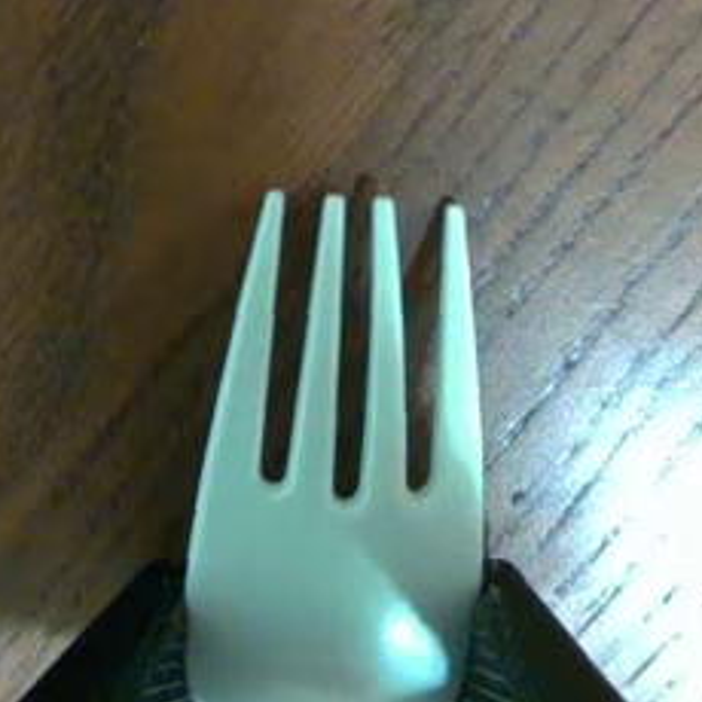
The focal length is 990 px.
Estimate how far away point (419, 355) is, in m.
0.088
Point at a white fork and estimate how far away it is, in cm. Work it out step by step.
Pixel: (334, 581)
Endpoints: (199, 503), (485, 525)
Size in the image = sqrt((485 - 199)**2 + (525 - 503)**2) = 287 px
True size ~ 2.5 cm
Depth = focal length * true size / size in the image = 990 * 2.5 / 287 = 8.6 cm
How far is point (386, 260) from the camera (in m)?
0.084
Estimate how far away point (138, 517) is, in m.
0.093
